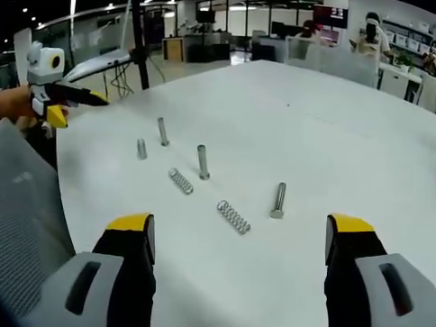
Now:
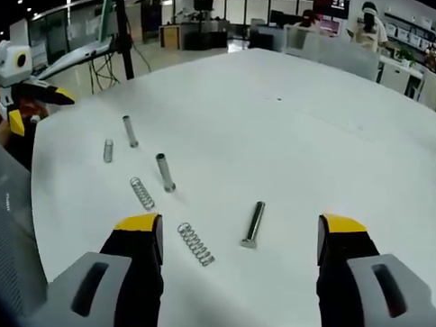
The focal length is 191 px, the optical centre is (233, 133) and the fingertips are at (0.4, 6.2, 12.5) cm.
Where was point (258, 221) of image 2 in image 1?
[282, 196]
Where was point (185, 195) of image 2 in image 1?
[218, 182]
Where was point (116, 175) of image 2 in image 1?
[152, 168]
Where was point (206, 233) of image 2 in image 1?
[241, 208]
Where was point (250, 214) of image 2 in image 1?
[275, 193]
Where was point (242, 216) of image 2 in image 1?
[268, 194]
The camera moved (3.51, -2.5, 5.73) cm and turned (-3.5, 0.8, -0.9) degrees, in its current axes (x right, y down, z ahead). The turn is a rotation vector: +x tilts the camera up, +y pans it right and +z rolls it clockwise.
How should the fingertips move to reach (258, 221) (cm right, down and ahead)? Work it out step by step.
Same point in image 1: (282, 196)
Lens distortion: too large to triangulate
Estimated depth ≈ 19.9 cm
Right of the camera ≈ 2.7 cm
Down from the camera ≈ 9.9 cm
Offset = (right, down, depth) − fingertips = (2.7, 9.9, 19.9) − (0.4, 6.2, 12.5) = (2.3, 3.7, 7.4) cm
If I closed now, would that point be between the fingertips? no
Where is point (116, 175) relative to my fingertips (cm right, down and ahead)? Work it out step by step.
Same point in image 1: (152, 168)
Lens distortion: too large to triangulate
Estimated depth ≈ 24.9 cm
Right of the camera ≈ -18.0 cm
Down from the camera ≈ 6.4 cm
Offset = (right, down, depth) − fingertips = (-18.0, 6.4, 24.9) − (0.4, 6.2, 12.5) = (-18.4, 0.2, 12.4) cm
If I closed now, would that point be between the fingertips? no
